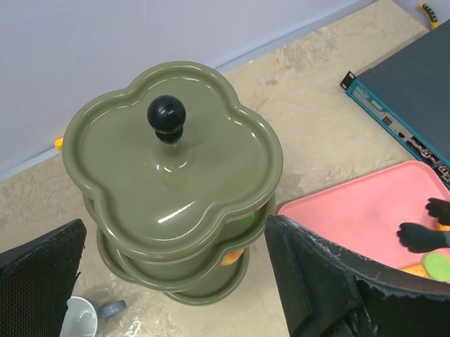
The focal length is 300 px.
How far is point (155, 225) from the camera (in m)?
0.26
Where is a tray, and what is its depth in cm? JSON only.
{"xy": [356, 212], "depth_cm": 51.4}
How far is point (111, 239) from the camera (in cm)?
25.3
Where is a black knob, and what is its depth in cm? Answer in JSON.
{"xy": [165, 109], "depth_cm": 22.3}
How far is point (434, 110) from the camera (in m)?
0.55
